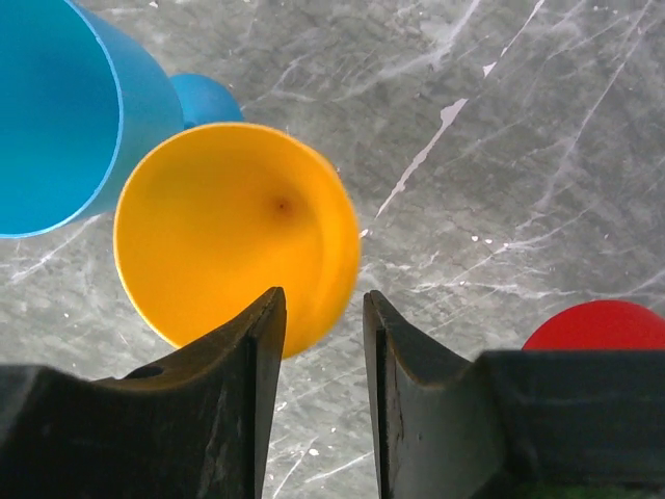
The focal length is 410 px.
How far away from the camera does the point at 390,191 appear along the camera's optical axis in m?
0.295

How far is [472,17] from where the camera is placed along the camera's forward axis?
26.5cm

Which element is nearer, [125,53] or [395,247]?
[125,53]

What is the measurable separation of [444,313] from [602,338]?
0.474 ft

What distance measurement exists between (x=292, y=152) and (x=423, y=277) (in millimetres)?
195

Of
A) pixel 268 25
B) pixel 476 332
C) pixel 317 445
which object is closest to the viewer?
pixel 268 25

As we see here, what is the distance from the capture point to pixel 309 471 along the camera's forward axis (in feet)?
1.171

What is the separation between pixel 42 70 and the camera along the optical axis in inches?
6.55

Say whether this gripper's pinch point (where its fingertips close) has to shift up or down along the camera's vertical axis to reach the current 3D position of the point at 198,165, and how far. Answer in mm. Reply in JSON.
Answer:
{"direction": "up", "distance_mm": 46}

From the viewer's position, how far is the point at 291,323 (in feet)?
0.535

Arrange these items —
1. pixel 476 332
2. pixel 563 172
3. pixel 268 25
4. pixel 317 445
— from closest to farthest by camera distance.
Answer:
pixel 268 25, pixel 563 172, pixel 476 332, pixel 317 445

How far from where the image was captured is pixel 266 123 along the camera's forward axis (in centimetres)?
28.5

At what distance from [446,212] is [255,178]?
173mm

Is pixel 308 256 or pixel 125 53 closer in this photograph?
pixel 125 53

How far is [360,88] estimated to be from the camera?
278mm

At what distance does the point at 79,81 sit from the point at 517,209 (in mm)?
276

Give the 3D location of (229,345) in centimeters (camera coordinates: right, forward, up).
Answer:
(-2.5, 9.1, -2.2)

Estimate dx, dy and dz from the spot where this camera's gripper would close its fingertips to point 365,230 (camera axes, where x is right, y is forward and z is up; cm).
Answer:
(2.1, 15.3, 2.9)

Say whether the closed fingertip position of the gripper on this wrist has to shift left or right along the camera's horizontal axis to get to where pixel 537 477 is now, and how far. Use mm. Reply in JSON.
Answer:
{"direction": "right", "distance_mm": 18}

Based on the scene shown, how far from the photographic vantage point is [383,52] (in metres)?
0.272

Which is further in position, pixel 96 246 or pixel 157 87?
pixel 96 246

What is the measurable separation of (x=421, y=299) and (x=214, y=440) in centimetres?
26.0

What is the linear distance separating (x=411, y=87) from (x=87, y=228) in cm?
25.8

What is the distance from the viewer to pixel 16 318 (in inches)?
12.80

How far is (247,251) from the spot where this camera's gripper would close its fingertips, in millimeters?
54

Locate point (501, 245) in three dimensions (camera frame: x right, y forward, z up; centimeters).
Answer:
(12.0, 30.4, 0.1)

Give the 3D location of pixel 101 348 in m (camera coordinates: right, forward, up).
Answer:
(-0.195, 0.330, -0.083)
